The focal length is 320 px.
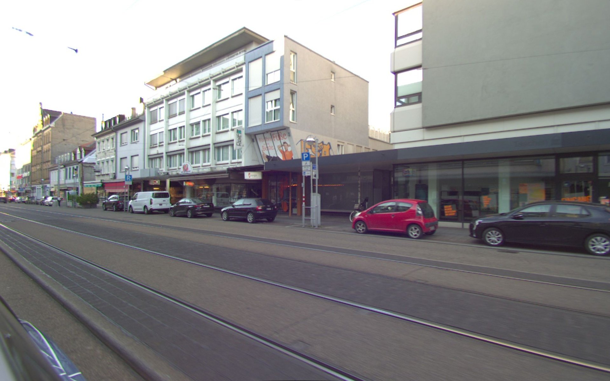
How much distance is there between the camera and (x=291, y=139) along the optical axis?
2310 centimetres

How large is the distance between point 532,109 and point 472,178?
5.46 metres

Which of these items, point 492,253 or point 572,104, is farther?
point 572,104

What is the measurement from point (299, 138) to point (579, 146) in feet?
52.5

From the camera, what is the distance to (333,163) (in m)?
17.4

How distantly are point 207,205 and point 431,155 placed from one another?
50.9 ft

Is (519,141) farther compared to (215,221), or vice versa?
(215,221)

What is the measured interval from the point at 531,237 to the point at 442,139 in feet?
23.2

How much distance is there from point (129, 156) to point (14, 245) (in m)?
34.4

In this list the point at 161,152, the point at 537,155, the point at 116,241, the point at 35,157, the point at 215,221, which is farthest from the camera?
the point at 35,157

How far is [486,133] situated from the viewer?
14300 mm

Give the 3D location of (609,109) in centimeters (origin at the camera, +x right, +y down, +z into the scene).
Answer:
(1135, -285, 1163)

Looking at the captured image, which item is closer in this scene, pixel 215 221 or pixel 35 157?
pixel 215 221

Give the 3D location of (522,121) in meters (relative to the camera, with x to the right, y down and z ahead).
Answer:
(9.35, -2.77, 13.36)

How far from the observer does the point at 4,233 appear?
11953 millimetres

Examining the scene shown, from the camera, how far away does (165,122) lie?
34239 millimetres

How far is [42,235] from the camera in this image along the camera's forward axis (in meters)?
11.2

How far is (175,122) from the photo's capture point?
109 ft

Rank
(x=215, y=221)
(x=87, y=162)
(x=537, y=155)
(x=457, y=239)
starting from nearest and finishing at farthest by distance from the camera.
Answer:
(x=457, y=239) → (x=537, y=155) → (x=215, y=221) → (x=87, y=162)

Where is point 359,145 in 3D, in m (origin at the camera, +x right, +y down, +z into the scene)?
(5.59, -4.08, 30.04)

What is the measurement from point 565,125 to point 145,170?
36416 mm

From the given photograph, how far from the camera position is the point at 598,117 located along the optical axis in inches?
465

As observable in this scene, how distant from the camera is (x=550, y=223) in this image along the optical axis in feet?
30.3
